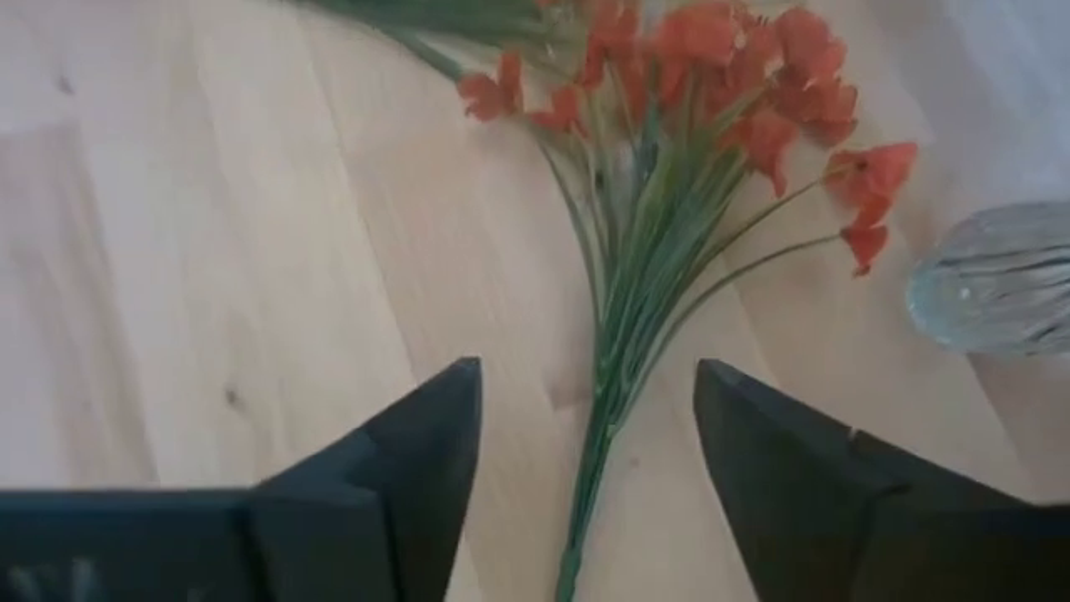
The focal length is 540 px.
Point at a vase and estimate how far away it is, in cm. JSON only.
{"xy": [990, 281], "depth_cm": 20.6}
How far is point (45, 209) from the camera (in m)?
0.202
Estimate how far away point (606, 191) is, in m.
0.234
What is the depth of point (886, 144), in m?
0.265
